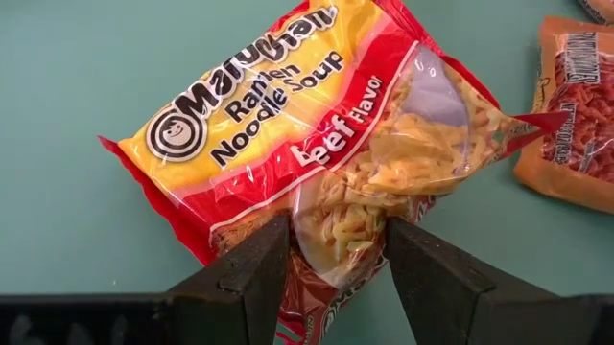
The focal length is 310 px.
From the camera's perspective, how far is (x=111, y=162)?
129 mm

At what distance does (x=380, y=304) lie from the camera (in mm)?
114

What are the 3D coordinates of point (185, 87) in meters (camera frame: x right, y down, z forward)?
(-0.060, -0.043, 0.150)

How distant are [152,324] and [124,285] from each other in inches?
3.49

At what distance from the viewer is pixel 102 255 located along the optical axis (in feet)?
0.368

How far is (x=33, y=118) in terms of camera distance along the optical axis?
0.136 meters

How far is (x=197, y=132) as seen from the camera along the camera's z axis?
0.108 m

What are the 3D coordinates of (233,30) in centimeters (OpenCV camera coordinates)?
(-4.2, -8.1, 17.1)

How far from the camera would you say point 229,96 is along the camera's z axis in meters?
0.112

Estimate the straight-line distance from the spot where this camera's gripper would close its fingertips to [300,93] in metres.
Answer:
0.050

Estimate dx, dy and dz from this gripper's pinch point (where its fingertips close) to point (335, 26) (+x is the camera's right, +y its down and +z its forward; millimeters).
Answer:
(0, -75, 7)

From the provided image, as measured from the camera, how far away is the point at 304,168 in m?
0.100

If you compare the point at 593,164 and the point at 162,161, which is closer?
the point at 162,161

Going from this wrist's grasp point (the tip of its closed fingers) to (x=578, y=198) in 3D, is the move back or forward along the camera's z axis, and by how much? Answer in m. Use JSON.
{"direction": "forward", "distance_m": 0.027}

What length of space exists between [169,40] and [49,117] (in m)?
0.067

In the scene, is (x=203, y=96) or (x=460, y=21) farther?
(x=460, y=21)

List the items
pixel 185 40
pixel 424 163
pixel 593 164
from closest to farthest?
pixel 424 163, pixel 593 164, pixel 185 40

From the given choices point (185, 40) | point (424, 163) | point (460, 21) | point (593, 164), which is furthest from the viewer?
point (460, 21)

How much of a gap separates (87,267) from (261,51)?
0.331 feet

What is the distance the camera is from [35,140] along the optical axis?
13.1cm

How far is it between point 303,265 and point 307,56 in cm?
7.5

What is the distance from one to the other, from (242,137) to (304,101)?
0.082 ft

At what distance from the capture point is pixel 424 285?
3.06 inches

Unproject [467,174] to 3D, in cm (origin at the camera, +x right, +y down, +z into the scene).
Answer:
(5.0, 0.0, 9.8)

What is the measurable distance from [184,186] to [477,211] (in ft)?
0.386

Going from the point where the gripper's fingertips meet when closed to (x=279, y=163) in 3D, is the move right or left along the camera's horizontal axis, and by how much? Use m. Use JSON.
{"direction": "left", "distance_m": 0.020}

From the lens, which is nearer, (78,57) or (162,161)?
(162,161)
